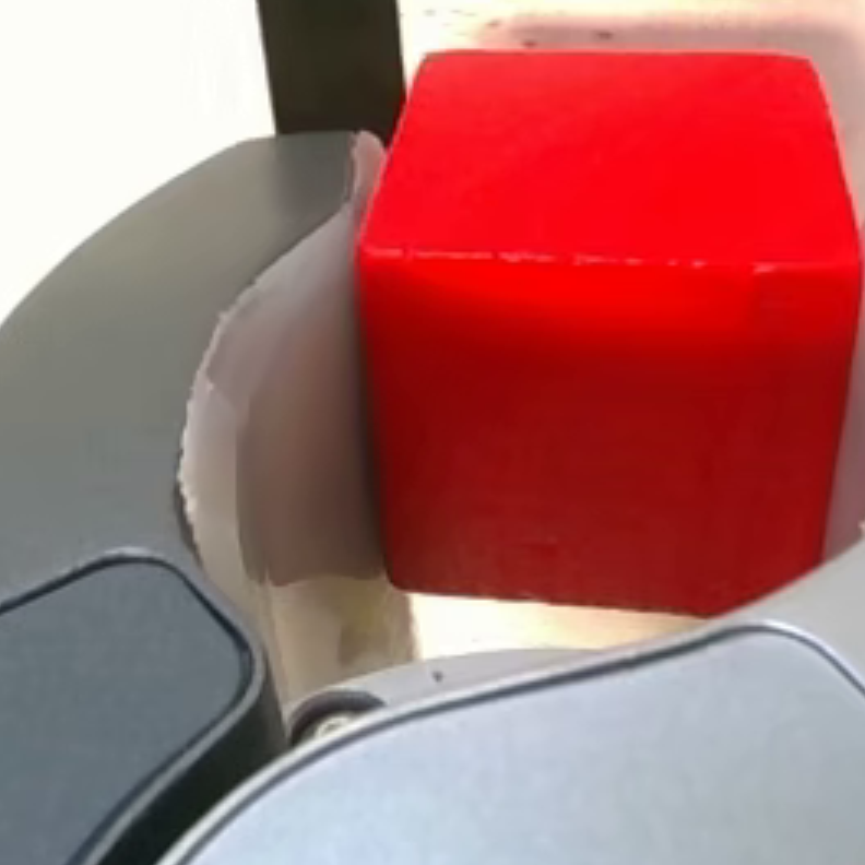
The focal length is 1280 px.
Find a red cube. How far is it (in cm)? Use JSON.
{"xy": [571, 306], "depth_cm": 10.3}
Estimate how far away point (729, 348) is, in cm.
10.2
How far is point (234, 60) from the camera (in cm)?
16.7
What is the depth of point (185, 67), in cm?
16.9
